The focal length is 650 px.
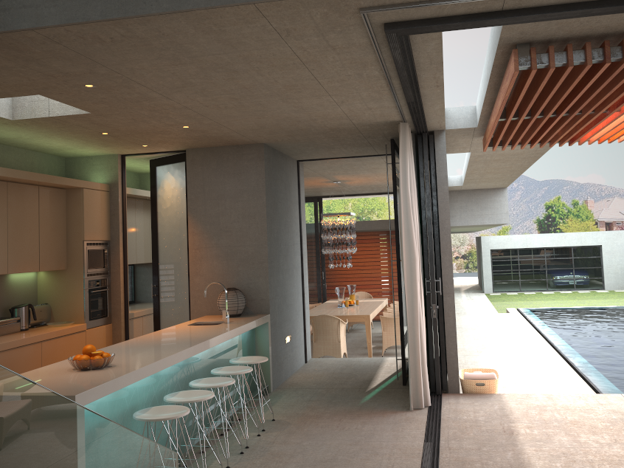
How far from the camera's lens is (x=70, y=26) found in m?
3.54

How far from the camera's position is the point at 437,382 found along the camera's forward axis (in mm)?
7237

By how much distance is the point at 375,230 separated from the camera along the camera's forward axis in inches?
737

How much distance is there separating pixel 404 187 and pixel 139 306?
4833mm

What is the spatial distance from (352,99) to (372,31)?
186 cm

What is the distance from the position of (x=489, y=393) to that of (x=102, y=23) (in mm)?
5678

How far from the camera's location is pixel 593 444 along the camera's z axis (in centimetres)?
539

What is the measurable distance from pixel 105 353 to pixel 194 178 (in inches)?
146

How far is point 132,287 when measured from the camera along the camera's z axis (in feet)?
34.0

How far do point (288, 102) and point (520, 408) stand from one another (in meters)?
3.80

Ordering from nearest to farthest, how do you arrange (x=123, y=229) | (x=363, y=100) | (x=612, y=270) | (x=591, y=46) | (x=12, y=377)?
(x=12, y=377) < (x=591, y=46) < (x=363, y=100) < (x=123, y=229) < (x=612, y=270)

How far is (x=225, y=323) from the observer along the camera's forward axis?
7.03m

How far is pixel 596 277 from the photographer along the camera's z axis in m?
31.0

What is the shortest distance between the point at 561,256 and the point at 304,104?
2835 cm

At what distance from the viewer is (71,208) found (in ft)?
25.3

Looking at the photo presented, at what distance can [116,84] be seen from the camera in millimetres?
4819

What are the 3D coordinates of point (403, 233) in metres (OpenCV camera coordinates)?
(0.95, -0.01, 6.72)

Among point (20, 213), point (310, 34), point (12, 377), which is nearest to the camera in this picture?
point (12, 377)

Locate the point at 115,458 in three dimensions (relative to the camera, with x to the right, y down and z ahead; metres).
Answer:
(-0.47, 0.53, 1.59)

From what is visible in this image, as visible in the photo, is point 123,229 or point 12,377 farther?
point 123,229

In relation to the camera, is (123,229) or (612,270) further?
(612,270)

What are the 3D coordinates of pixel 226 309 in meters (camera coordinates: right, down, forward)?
(-0.92, 0.81, 7.09)

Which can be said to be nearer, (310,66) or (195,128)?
(310,66)
